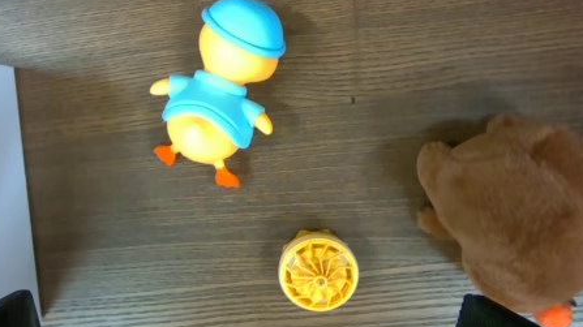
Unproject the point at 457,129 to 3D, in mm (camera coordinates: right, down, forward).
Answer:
(110, -23, 295)

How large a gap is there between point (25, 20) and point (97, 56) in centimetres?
5.8

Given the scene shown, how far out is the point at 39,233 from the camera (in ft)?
0.964

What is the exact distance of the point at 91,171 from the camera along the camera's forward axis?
29.0 centimetres

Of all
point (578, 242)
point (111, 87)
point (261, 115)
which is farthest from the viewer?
point (111, 87)

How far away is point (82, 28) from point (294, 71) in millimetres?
150

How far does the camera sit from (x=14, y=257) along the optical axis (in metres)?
0.272

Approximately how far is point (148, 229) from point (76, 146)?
79 millimetres

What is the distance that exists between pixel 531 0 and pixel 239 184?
22.6 centimetres

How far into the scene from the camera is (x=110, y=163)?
0.290 metres

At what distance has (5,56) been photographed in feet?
0.917

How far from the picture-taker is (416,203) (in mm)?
300

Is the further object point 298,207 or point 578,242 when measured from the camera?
point 298,207

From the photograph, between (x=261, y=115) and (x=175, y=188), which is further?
(x=175, y=188)

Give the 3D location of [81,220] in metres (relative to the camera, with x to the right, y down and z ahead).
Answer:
(-0.152, 0.042, 0.294)

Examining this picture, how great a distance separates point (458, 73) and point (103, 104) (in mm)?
243

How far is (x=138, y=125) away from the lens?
0.288m

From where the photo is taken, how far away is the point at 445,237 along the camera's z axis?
0.297 meters

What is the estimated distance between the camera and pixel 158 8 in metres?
0.280

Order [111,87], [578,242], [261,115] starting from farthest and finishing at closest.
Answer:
[111,87], [261,115], [578,242]

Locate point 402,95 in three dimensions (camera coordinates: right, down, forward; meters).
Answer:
(0.073, -0.046, 0.291)

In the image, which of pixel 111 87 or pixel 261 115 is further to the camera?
pixel 111 87

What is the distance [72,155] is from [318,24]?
195mm
